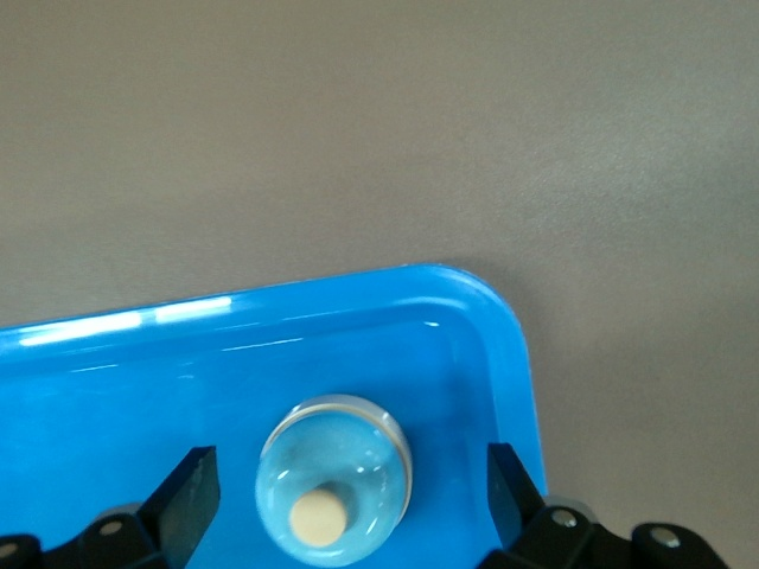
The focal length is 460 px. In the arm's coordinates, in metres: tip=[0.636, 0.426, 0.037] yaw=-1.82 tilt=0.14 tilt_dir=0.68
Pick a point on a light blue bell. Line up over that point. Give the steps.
Light blue bell: at (335, 496)
Going straight down, the gripper lands at: (354, 447)
Gap right in the picture ≈ -0.006 m
Gap up in the picture ≈ -0.013 m
Picture right, in the arm's axes = (cos(yaw), sin(yaw)) = (cos(-1.82), sin(-1.82)) = (-0.247, -0.969)
Picture up, in the arm's axes = (-sin(yaw), cos(yaw)) = (0.969, -0.247)
Move = gap right * picture right + gap up * picture up = -0.006 * (-0.247, -0.969) + (-0.013) * (0.969, -0.247) = (-0.011, 0.009) m
New position = tip + move = (0.636, 0.426) + (-0.011, 0.009) = (0.625, 0.435) m
Length of the move = sqrt((-0.011)^2 + 0.009^2) = 0.014 m
Lined up before moving (within 0.02 m)? 0.014 < 0.02, so yes
